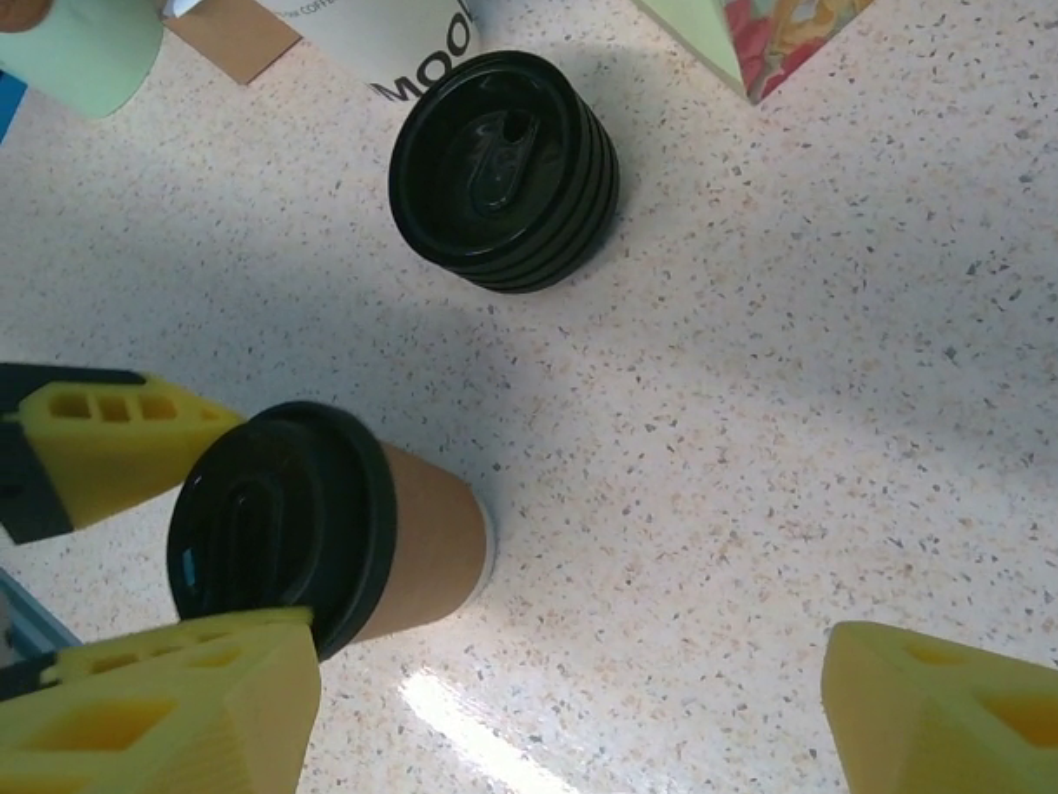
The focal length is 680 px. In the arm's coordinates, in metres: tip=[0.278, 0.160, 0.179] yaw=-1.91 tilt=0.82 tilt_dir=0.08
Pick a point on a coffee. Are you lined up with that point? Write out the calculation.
Coffee: pixel (426, 542)
Where the gripper would land if lowered straight down: (754, 615)
Error right in the picture ≈ -0.097 m
Error up in the picture ≈ 0.025 m
Picture right, in the arm's axes = (cos(yaw), sin(yaw)) = (cos(-1.91), sin(-1.91)) = (-0.333, -0.943)
Picture up, in the arm's axes = (-sin(yaw), cos(yaw)) = (0.943, -0.333)
Move = error right × picture right + error up × picture up = -0.097 × (-0.333, -0.943) + 0.025 × (0.943, -0.333) = (0.056, 0.083) m
Goal = tip + move = (0.278, 0.160) + (0.056, 0.083) = (0.334, 0.243) m
Distance to move = √(0.056² + 0.083²) = 0.100 m
Lined up (within 0.02 m)? 0.100 ≥ 0.02, so no
